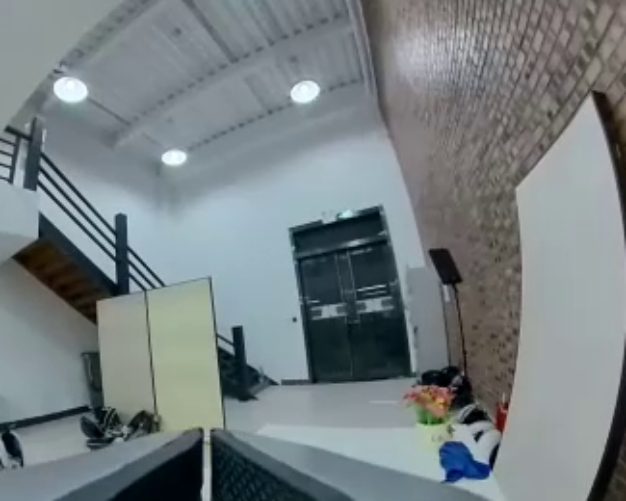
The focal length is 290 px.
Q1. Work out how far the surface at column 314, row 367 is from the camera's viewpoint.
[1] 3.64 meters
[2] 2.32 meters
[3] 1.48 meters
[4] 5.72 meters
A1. 4

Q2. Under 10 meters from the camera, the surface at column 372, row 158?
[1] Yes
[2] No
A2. 1

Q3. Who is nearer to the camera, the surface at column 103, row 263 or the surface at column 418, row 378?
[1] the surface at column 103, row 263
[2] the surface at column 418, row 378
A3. 1

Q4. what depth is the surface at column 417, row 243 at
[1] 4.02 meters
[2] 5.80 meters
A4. 2

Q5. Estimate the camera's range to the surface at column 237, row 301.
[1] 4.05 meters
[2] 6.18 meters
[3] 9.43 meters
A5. 2

